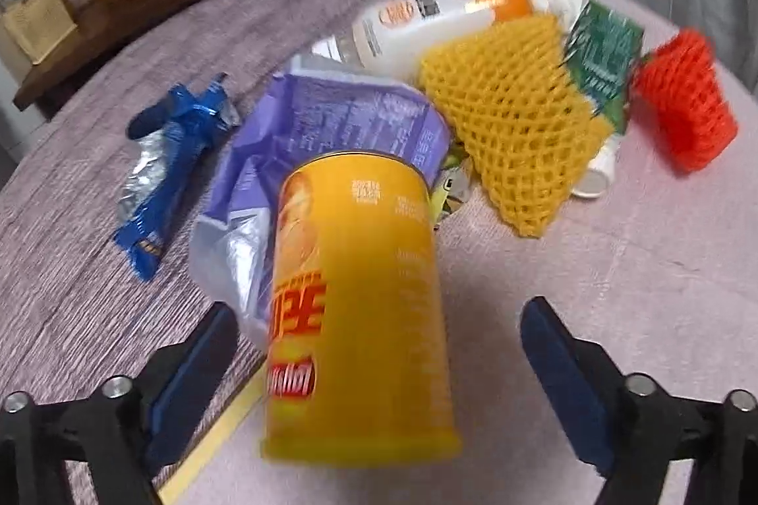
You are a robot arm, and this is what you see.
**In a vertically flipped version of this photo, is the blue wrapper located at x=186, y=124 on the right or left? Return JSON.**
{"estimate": "left"}

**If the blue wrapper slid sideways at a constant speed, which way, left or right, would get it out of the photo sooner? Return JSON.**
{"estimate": "left"}

